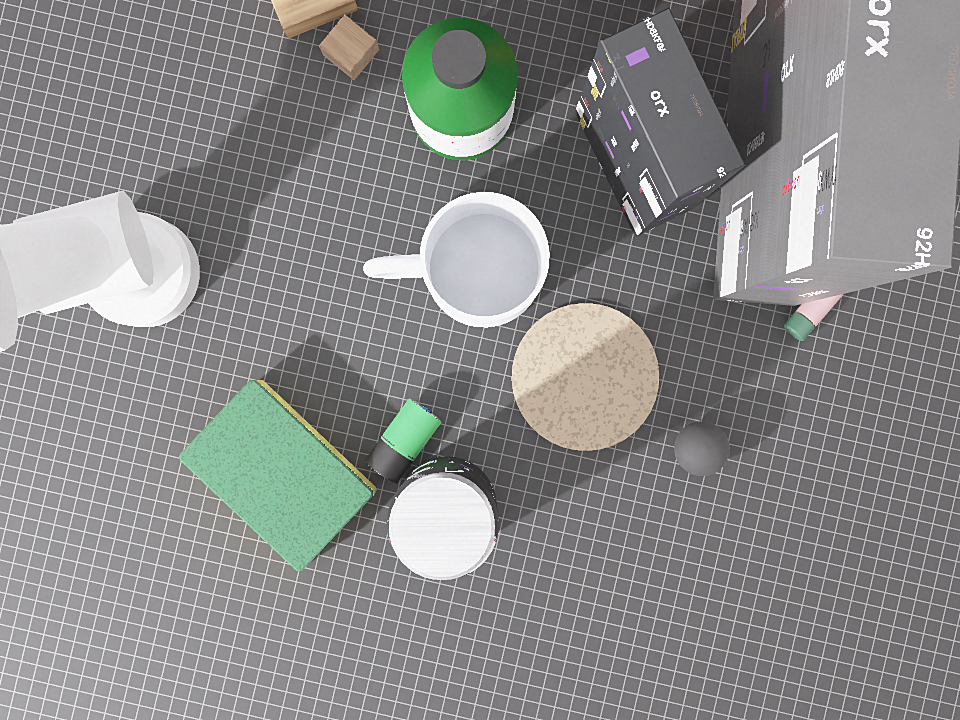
How far is the box at (655, 123) from me, looking through this camera? Use a full sentence. The box at (655, 123) appears at a camera distance of 0.686 m.
How far is the cube at (349, 47) from me, looking through this camera? Use a full sentence. From the lens, the cube at (349, 47) is about 0.847 m away.
Less than 0.6 m between the lens and the ball at (701, 448)? No
Would the sponge at (277, 473) be more than 0.4 m from the camera in this shot? Yes
How long would a straight line from the spot at pixel (275, 482) to the spot at pixel (314, 536) be? Use a full sentence. The segment joining the spot at pixel (275, 482) and the spot at pixel (314, 536) has a length of 0.042 m.
